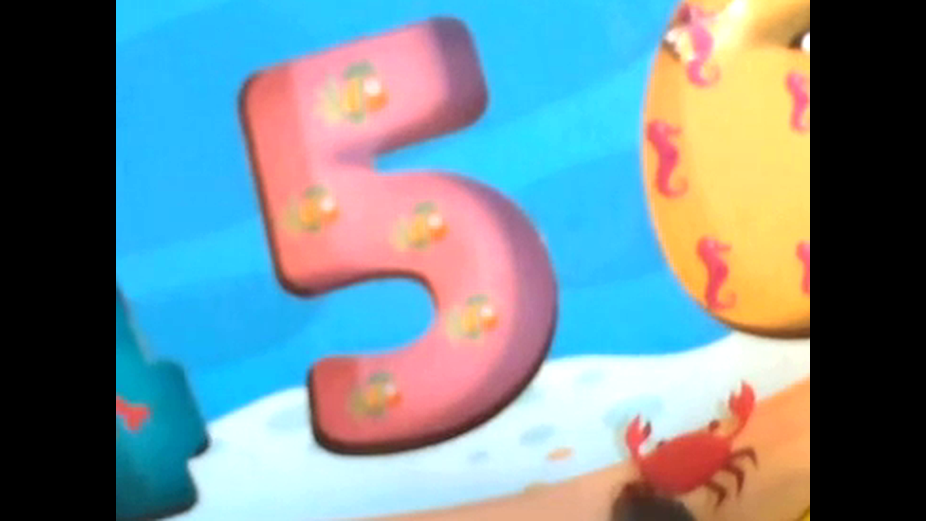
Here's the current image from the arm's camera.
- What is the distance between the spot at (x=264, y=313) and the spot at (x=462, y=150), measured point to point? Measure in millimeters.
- 26 mm.
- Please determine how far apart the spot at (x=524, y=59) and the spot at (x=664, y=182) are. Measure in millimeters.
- 18 mm.
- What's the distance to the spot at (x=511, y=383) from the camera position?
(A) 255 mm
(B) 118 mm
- B
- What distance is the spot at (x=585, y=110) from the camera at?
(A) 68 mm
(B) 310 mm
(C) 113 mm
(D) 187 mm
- C
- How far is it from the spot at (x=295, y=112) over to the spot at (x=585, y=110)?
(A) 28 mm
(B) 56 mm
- A
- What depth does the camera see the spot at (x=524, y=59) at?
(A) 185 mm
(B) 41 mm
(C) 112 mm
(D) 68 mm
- C
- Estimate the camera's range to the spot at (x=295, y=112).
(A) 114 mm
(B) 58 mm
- A
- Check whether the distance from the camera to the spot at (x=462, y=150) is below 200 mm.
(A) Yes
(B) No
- A
